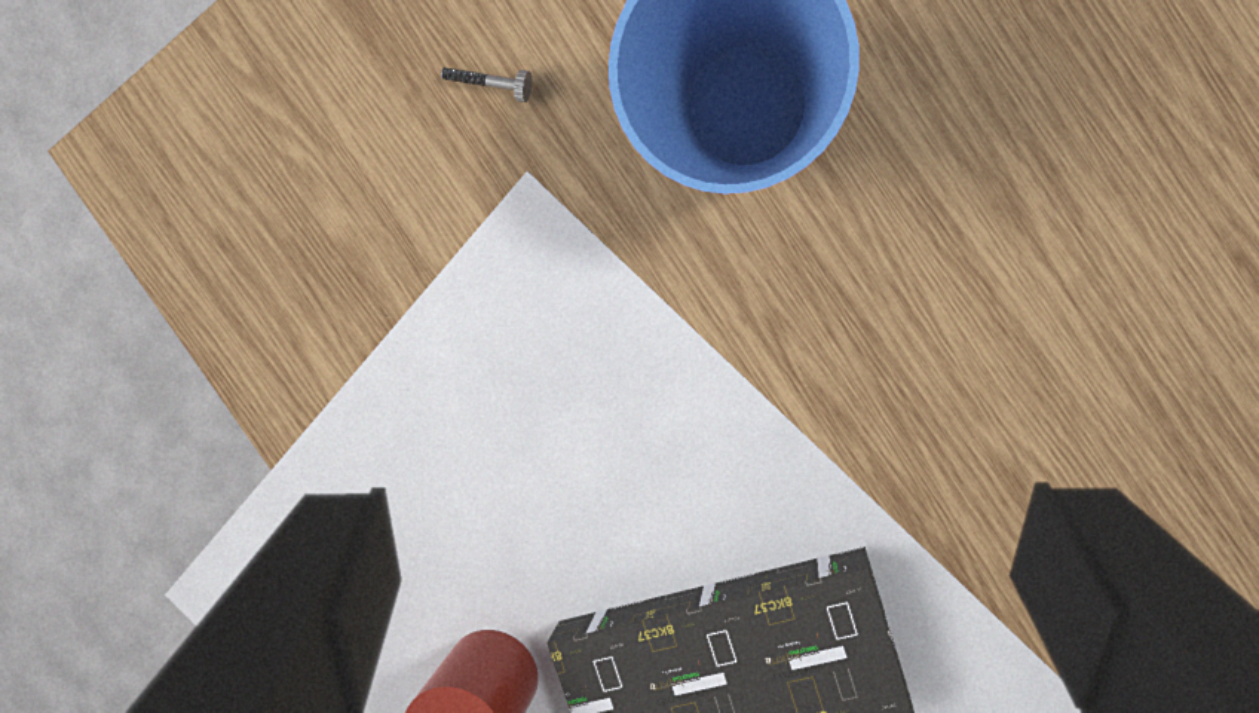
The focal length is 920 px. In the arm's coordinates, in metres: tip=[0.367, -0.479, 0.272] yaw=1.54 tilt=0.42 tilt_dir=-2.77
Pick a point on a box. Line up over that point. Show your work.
Box: pixel (741, 646)
Spot straight below the gripper: (765, 302)
Gap right in the image ≈ -0.007 m
Gap up in the image ≈ -0.158 m
Image right, in the arm's axes = (cos(yaw), sin(yaw)) = (cos(1.54), sin(1.54)) = (0.031, 1.000)
Image up, in the arm's axes = (-sin(yaw), cos(yaw)) = (-1.000, 0.031)
Move = gap right × image right + gap up × image up = -0.007 × (0.031, 1.000) + (-0.158) × (-1.000, 0.031) = (0.158, -0.012) m
Goal = tip + move = (0.367, -0.479) + (0.158, -0.012) = (0.525, -0.491) m
Length of the move = √(0.158² + (-0.012)²) = 0.158 m
Lined up to begin with (within 0.02 m)? 0.158 ≥ 0.02, so no
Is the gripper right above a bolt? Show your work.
Bolt: pixel (493, 80)
Spot straight below the gripper: (765, 302)
Gap right in the image ≈ -0.126 m
Gap up in the image ≈ 0.101 m
Image right, in the arm's axes = (cos(yaw), sin(yaw)) = (cos(1.54), sin(1.54)) = (0.031, 1.000)
Image up, in the arm's axes = (-sin(yaw), cos(yaw)) = (-1.000, 0.031)
Move = gap right × image right + gap up × image up = -0.126 × (0.031, 1.000) + 0.101 × (-1.000, 0.031) = (-0.105, -0.123) m
Goal = tip + move = (0.367, -0.479) + (-0.105, -0.123) = (0.262, -0.602) m
Length of the move = √((-0.105)² + (-0.123)²) = 0.162 m
Lined up (within 0.02 m)? 0.162 ≥ 0.02, so no
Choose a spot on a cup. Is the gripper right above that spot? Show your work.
Cup: pixel (732, 86)
Spot straight below the gripper: (765, 302)
Gap right in the image ≈ -0.016 m
Gap up in the image ≈ 0.097 m
Image right, in the arm's axes = (cos(yaw), sin(yaw)) = (cos(1.54), sin(1.54)) = (0.031, 1.000)
Image up, in the arm's axes = (-sin(yaw), cos(yaw)) = (-1.000, 0.031)
Move = gap right × image right + gap up × image up = -0.016 × (0.031, 1.000) + 0.097 × (-1.000, 0.031) = (-0.097, -0.013) m
Goal = tip + move = (0.367, -0.479) + (-0.097, -0.013) = (0.270, -0.492) m
Length of the move = √((-0.097)² + (-0.013)²) = 0.098 m
Lined up (within 0.02 m)? 0.098 ≥ 0.02, so no
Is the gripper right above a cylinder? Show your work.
Cylinder: pixel (481, 678)
Spot straight below the gripper: (765, 302)
Gap right in the image ≈ -0.127 m
Gap up in the image ≈ -0.174 m
Image right, in the arm's axes = (cos(yaw), sin(yaw)) = (cos(1.54), sin(1.54)) = (0.031, 1.000)
Image up, in the arm's axes = (-sin(yaw), cos(yaw)) = (-1.000, 0.031)
Move = gap right × image right + gap up × image up = -0.127 × (0.031, 1.000) + (-0.174) × (-1.000, 0.031) = (0.170, -0.132) m
Goal = tip + move = (0.367, -0.479) + (0.170, -0.132) = (0.537, -0.611) m
Length of the move = √(0.170² + (-0.132)²) = 0.215 m
Lined up (within 0.02 m)? 0.215 ≥ 0.02, so no
